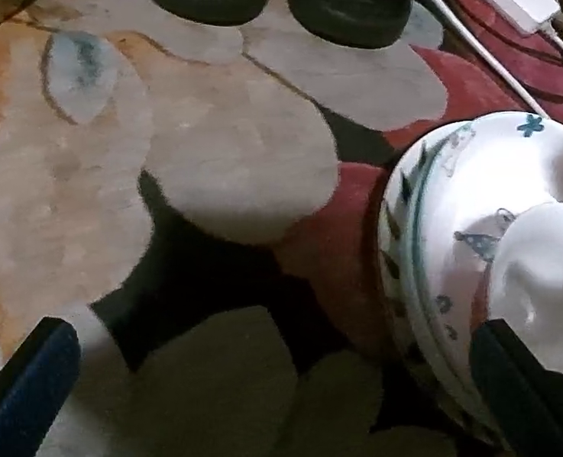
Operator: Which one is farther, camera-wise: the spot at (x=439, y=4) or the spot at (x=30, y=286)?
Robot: The spot at (x=439, y=4)
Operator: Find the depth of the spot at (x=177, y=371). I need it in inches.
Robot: 8.0 inches
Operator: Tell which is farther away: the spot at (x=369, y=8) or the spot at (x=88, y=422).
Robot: The spot at (x=369, y=8)
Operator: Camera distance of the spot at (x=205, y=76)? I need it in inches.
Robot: 10.6 inches
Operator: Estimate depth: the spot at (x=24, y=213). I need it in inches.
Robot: 8.2 inches
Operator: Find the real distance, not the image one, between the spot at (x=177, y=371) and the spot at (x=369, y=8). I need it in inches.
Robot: 10.8 inches
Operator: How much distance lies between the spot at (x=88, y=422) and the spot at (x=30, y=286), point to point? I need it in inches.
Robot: 2.7 inches
